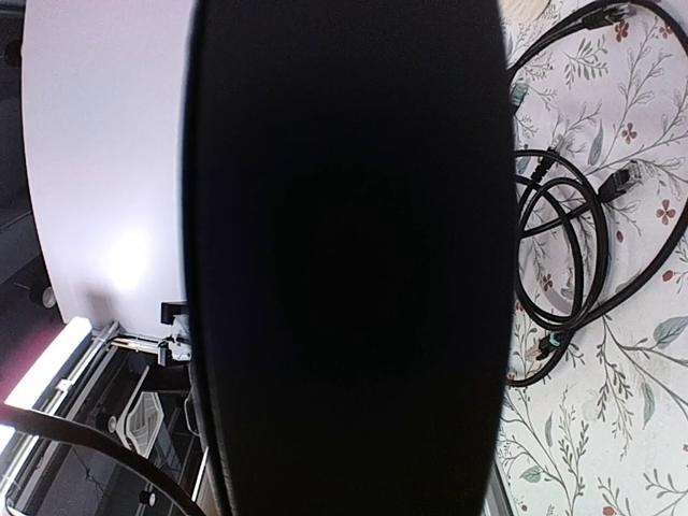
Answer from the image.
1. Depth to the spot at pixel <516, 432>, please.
roughly 28 cm
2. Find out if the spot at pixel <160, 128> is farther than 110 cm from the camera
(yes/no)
no
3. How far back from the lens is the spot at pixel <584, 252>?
roughly 23 cm
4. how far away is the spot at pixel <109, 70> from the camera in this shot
roughly 55 cm
